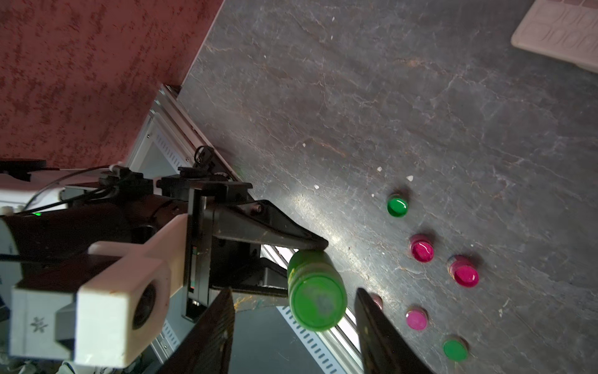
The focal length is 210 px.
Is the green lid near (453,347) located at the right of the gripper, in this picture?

Yep.

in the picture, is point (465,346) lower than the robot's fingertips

Yep.

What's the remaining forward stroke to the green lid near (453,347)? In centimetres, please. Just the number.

12.5

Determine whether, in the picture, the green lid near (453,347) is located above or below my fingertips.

Below.

